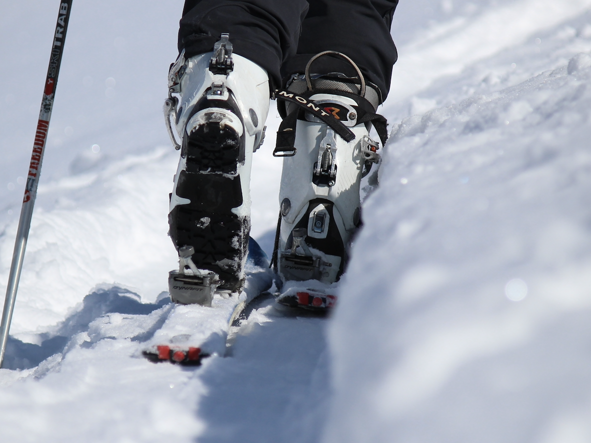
Input: Quick one: depth of the black boot sole?
Output: 993 millimetres
Input: Estimate the camera's range to the ski boot cuff at (328, 104).
Output: 1177 millimetres
Input: how much farther is the pole shaft at (36, 162) compared to the white ski boot at (213, 167)
Output: 281 millimetres
Input: Tell me the distance from the camera to pixel (440, 372).
Output: 535 millimetres
